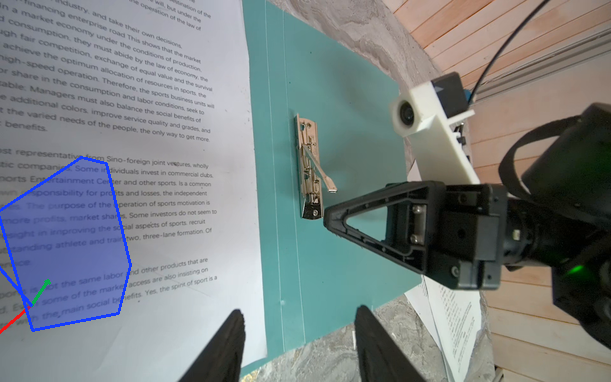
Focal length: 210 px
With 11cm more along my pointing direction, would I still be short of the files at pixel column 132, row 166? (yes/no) No
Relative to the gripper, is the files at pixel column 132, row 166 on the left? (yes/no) Yes
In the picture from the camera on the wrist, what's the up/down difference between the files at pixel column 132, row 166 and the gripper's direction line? Target offset 4.4cm up.
